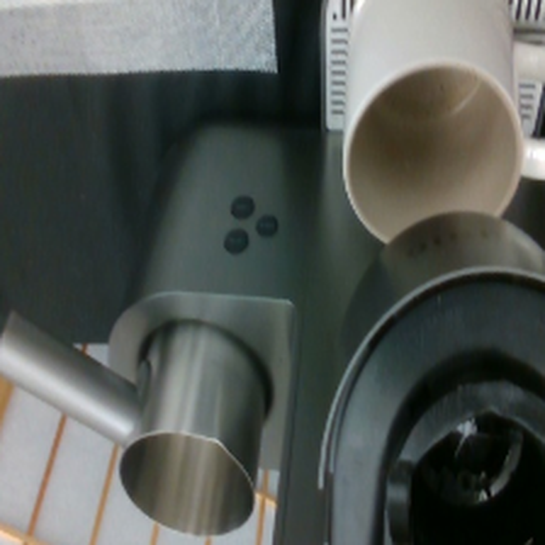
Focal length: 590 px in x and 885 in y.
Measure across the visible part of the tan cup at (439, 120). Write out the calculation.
Real span ≈ 8.8 cm
Edges: (346, 120), (519, 120)
Span in the image = 519 − 346 = 173 px
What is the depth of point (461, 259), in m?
0.198
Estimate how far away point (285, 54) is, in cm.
43.8
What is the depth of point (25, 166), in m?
0.535
